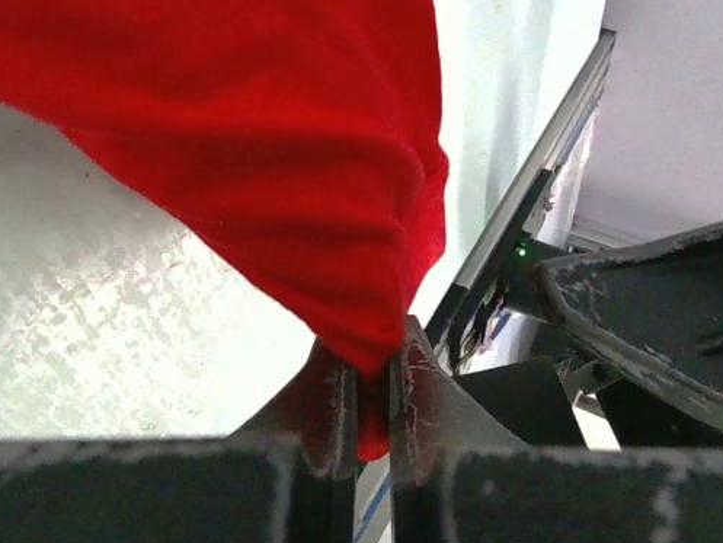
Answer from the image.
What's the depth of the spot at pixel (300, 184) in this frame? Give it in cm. about 10.1 cm
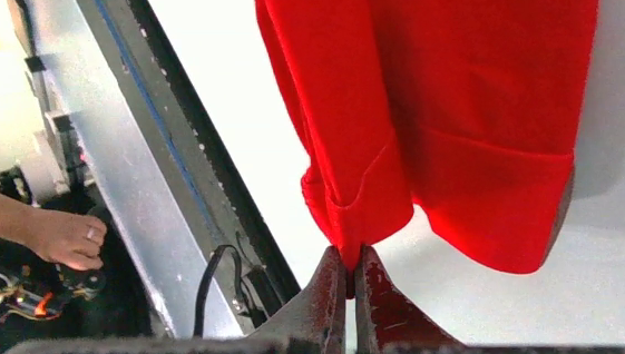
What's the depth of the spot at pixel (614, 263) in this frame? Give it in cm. about 12.5 cm
